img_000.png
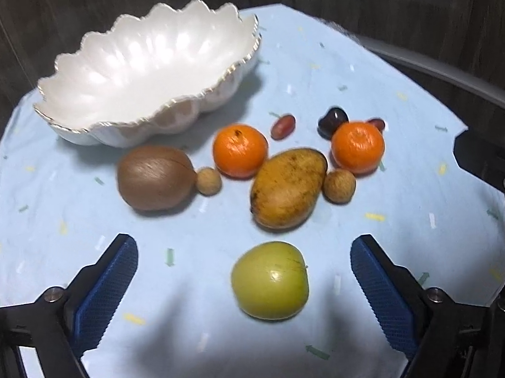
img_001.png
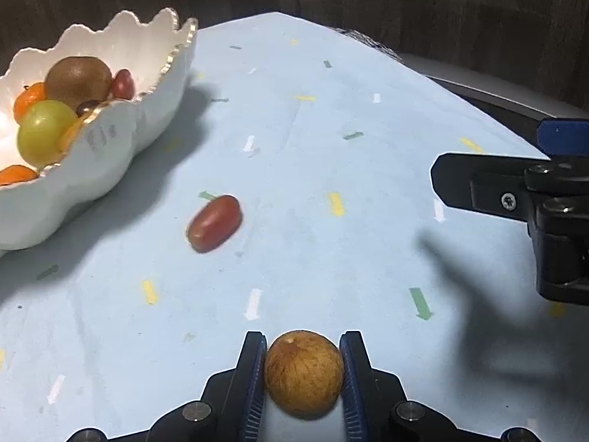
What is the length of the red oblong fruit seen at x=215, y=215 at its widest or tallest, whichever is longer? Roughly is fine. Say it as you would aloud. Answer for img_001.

Three centimetres.

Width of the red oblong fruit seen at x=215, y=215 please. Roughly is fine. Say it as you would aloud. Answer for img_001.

Two centimetres.

